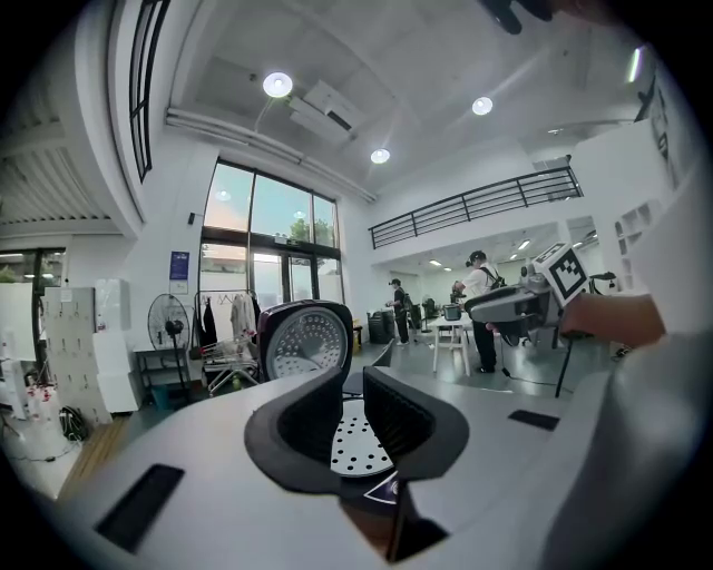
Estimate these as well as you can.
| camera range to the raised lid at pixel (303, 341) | 15.2in |
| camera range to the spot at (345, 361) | 18.8in |
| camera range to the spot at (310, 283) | 165.3in |
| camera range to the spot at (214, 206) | 101.3in |
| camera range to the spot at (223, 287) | 104.0in |
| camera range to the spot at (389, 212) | 207.6in |
